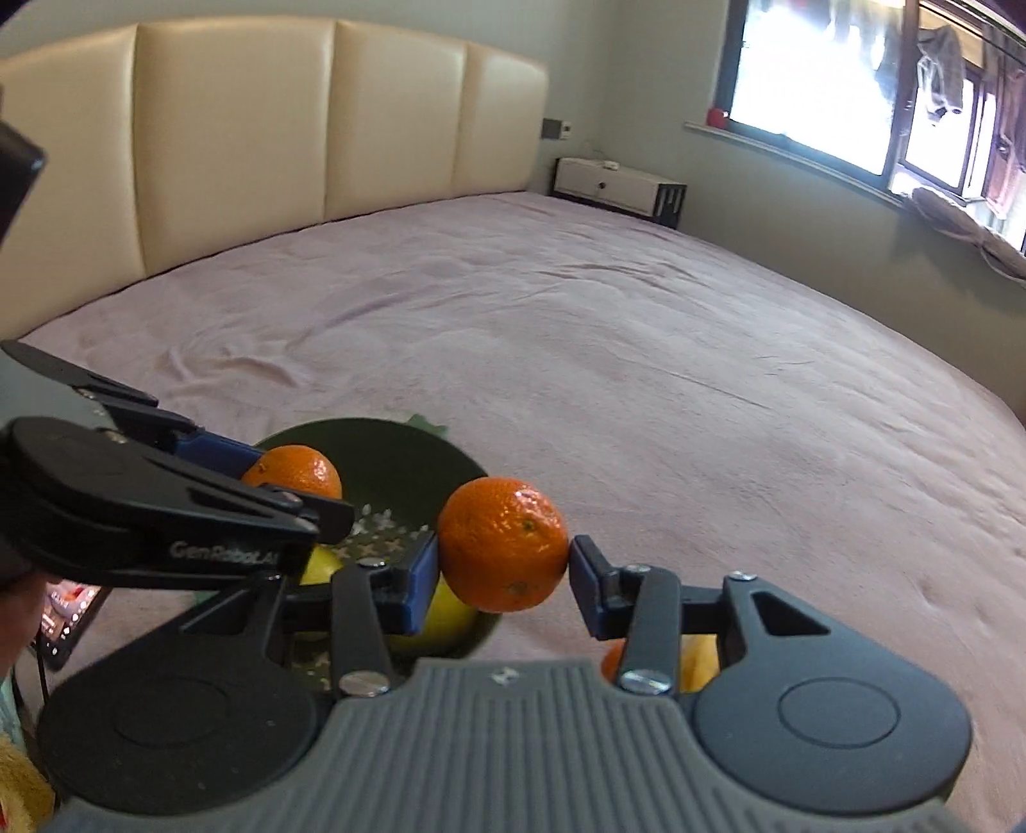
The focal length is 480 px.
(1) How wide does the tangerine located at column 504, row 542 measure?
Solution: approximately 1.5 inches
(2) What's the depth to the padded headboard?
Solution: approximately 25.3 inches
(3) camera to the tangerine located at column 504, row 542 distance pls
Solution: approximately 5.0 inches
